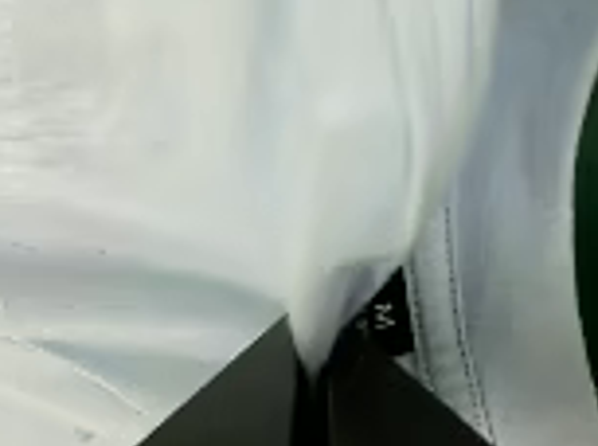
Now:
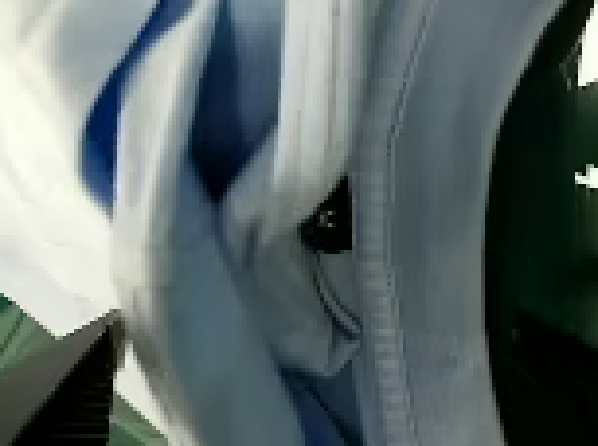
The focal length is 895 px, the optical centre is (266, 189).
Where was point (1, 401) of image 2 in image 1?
on the gripper
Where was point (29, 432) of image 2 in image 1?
on the gripper
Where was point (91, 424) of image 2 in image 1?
on the gripper
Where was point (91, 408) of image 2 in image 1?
on the gripper
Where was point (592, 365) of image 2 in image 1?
on the gripper
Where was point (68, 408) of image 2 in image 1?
on the gripper
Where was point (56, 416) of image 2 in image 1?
on the gripper
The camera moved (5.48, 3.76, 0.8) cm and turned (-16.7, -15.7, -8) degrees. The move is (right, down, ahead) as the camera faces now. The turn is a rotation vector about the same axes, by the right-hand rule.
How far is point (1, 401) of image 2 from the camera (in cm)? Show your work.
Match in image 1: it moves with the camera, so can't triangulate
Depth: about 12.5 cm
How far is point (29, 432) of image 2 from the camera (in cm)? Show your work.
Match in image 1: it moves with the camera, so can't triangulate
Depth: about 12.3 cm
